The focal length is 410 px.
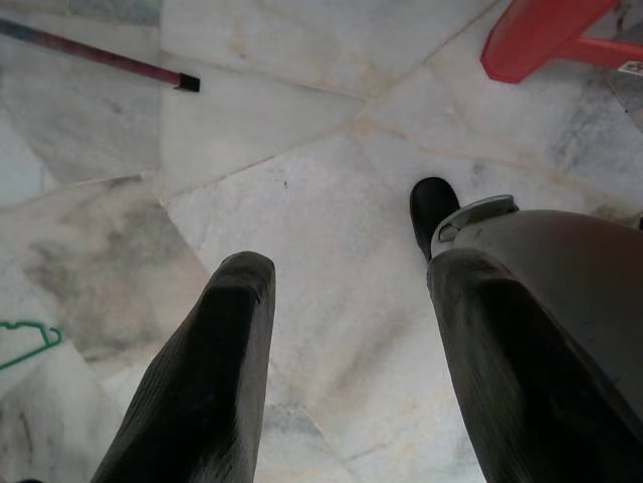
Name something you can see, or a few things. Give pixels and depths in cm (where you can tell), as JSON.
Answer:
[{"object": "floor", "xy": [332, 152], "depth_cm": 62.1}, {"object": "green hanger", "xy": [26, 341]}]

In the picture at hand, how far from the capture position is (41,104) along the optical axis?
0.693 m

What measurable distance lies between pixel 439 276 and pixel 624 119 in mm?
631

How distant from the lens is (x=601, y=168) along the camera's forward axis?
22.60 inches

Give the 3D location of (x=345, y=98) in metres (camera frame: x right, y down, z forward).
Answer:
(0.029, -0.215, 0.608)

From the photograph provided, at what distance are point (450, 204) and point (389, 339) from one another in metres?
0.228

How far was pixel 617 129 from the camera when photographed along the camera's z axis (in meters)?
0.565

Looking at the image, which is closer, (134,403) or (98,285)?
(134,403)

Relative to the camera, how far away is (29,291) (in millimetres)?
750

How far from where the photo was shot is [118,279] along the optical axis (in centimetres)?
70.7

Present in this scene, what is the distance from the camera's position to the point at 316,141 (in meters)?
0.622

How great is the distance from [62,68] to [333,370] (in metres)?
0.670

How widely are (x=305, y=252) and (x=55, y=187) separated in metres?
0.458

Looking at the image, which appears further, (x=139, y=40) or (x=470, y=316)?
(x=139, y=40)

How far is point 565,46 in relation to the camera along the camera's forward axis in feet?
1.436

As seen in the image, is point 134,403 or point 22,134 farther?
point 22,134

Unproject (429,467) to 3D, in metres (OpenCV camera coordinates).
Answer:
(0.167, 0.361, 0.656)

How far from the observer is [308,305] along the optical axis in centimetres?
65.7
